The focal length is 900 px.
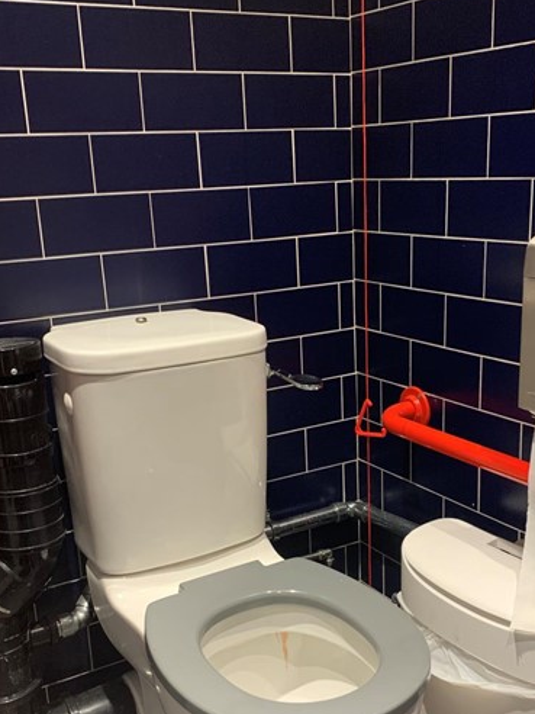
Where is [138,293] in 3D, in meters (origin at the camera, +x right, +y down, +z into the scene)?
(-0.25, -0.12, 1.81)

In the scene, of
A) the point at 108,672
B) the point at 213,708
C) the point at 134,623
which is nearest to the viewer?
the point at 213,708

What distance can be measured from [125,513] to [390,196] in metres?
0.86

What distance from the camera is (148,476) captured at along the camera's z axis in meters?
1.62

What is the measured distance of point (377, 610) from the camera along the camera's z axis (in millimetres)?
1455

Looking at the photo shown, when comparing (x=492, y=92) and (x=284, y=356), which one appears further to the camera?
(x=284, y=356)

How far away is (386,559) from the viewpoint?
82.1 inches

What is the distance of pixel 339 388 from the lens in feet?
6.81

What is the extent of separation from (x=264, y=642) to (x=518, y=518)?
0.55 metres

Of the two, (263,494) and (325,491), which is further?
(325,491)

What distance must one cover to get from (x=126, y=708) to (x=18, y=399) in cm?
69

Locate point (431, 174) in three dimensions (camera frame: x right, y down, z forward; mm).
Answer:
(323, -355, 1797)

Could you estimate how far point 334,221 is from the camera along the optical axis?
200 cm

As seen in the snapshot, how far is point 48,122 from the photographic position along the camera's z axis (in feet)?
5.52

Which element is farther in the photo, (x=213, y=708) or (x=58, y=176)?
(x=58, y=176)

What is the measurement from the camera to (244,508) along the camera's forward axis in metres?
1.72

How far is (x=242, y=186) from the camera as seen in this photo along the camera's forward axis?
1887 millimetres

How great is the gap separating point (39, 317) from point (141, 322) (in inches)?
7.5

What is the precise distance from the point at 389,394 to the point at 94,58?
90cm

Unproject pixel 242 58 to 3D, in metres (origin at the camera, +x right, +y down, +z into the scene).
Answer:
(-0.05, -0.58, 1.85)

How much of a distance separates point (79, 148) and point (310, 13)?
1.87 ft

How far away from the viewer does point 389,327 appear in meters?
1.98

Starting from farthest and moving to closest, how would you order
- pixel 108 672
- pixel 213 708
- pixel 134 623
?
pixel 108 672, pixel 134 623, pixel 213 708
